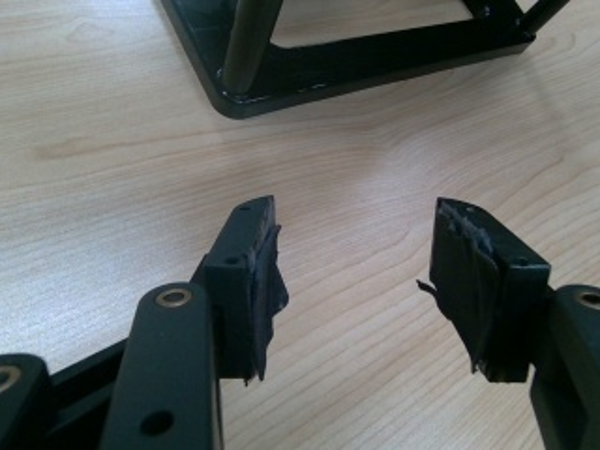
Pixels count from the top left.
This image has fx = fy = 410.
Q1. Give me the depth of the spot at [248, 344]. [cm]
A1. 8.0 cm

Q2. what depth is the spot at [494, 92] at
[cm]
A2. 28.6 cm

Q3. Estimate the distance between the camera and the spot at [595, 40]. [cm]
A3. 36.6 cm

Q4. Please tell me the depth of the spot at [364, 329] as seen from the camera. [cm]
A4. 18.9 cm

